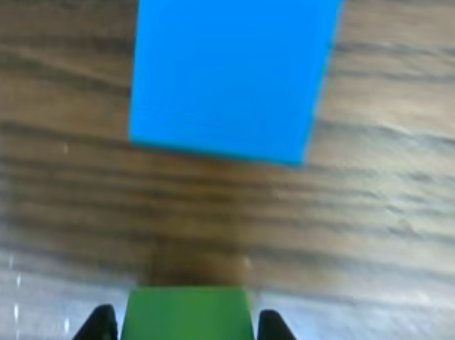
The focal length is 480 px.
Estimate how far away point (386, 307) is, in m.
0.11
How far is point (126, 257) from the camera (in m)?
0.11
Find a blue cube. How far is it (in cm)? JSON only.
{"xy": [235, 19], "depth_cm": 6.8}
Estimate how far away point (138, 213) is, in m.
0.11
